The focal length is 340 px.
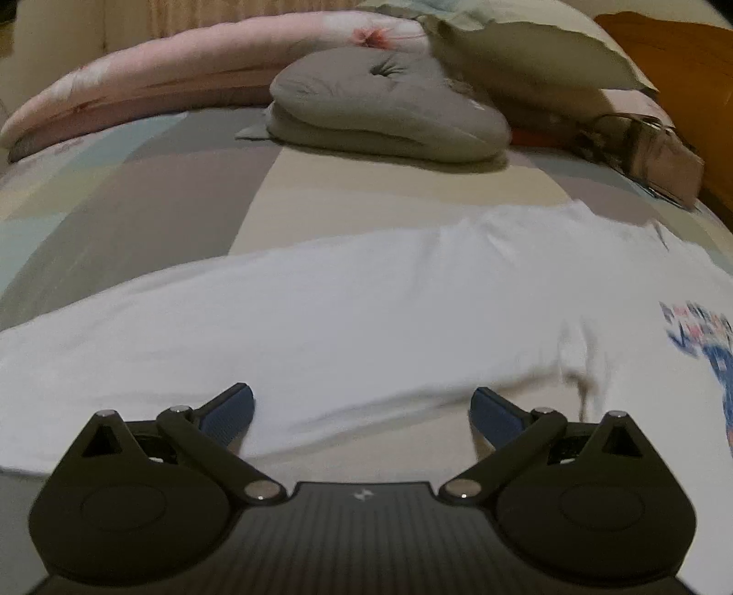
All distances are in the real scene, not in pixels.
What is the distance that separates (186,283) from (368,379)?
12.3 cm

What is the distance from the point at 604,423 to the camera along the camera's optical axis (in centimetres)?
7.5

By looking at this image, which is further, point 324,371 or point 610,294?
point 610,294

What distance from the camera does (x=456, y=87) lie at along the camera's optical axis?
40.3cm

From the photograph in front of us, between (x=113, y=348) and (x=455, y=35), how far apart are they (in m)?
0.612

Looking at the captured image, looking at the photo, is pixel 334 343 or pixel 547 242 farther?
pixel 547 242

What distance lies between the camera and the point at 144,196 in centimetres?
27.9

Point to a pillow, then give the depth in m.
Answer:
(526, 50), 0.362 m

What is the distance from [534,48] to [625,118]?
321 millimetres

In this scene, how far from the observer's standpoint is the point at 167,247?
0.220 meters

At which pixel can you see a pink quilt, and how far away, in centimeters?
(160, 68), 45.0 centimeters

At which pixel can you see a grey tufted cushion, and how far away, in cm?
[380,105], 31.3 cm

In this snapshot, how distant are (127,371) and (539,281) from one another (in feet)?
0.855

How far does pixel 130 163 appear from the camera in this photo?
0.349m

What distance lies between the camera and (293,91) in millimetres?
319

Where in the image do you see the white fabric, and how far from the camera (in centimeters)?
(320, 320), 17.3 centimeters

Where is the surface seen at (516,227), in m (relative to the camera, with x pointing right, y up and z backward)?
(0.131, 0.069, -0.265)

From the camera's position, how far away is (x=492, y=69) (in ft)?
1.525

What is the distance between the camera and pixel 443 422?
0.145 metres

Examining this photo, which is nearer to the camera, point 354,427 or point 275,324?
point 354,427

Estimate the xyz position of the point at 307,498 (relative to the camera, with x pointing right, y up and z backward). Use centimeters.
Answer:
(-1.1, -3.6, -5.7)
